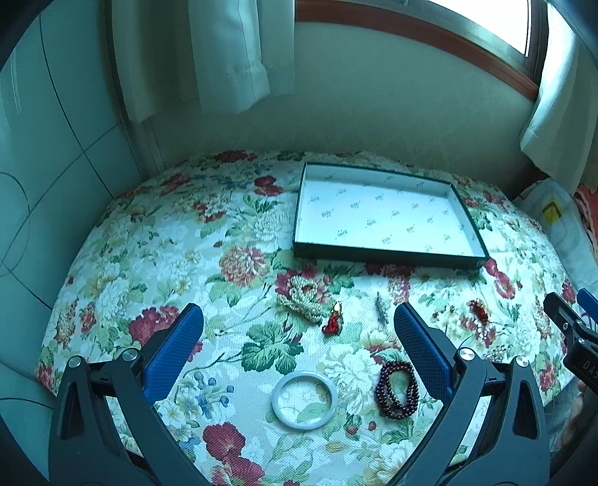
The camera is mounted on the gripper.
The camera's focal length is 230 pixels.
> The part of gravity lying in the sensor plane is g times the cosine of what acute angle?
50 deg.
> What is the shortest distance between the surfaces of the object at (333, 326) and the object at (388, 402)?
6.7 cm.
